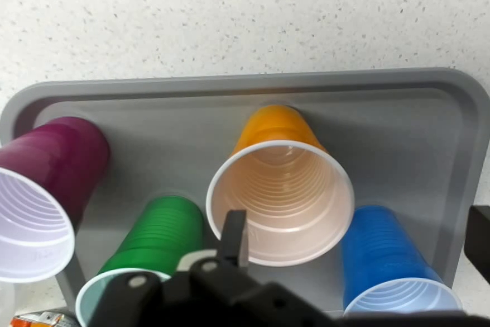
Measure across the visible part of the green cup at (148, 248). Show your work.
True size: about 13.6 cm
Edge pixels: (76, 313), (197, 206)
Apparent size = sqrt((197 - 76)^2 + (313 - 206)^2) = 162 px
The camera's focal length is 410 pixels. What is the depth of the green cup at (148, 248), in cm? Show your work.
Distance from the camera = focal length * true size / apparent size = 410 * 13.6 / 162 = 34.4 cm
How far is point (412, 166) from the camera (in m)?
0.38
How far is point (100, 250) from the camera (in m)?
0.42
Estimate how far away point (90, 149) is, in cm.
32.6
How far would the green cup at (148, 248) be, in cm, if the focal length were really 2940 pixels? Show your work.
Distance from the camera = focal length * true size / apparent size = 2940 * 13.6 / 162 = 246.8 cm
